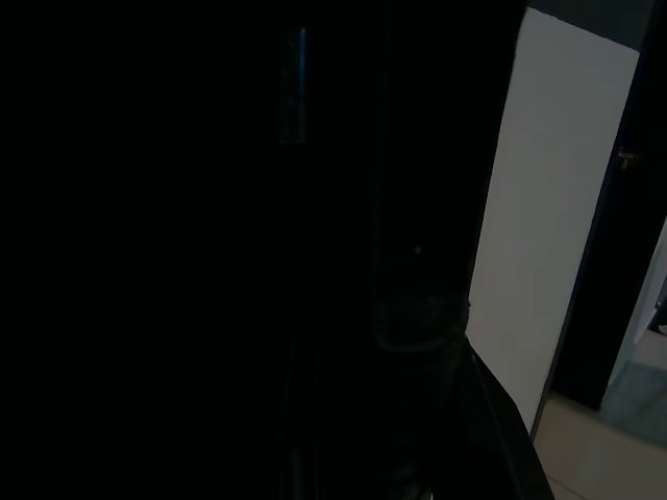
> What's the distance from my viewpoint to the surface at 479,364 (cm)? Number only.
7.0
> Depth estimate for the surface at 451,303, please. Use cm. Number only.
6.8
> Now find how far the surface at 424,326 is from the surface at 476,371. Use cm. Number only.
1.3
